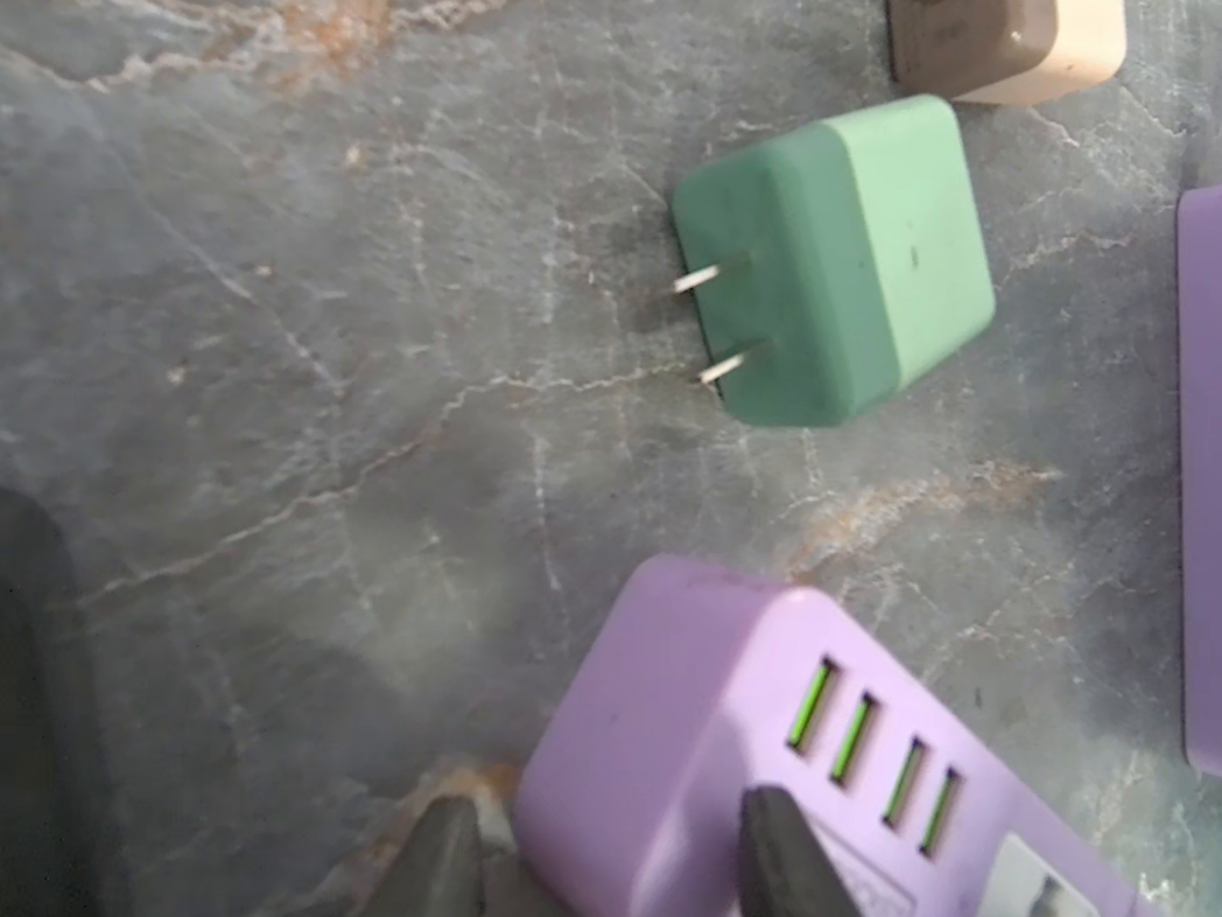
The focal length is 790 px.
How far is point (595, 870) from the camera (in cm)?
9.6
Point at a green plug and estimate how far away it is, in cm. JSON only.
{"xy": [828, 228], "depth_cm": 11.3}
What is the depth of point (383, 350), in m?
0.11
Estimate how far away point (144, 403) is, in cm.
9.2
